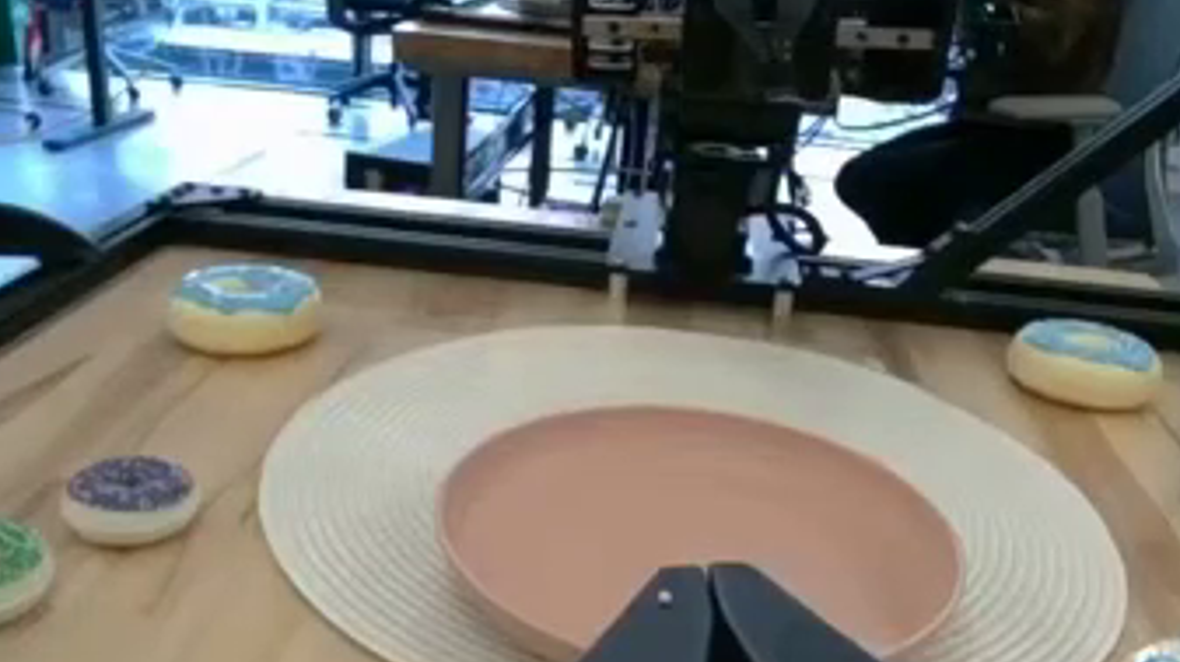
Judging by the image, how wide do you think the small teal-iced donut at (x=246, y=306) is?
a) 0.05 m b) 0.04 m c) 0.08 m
c
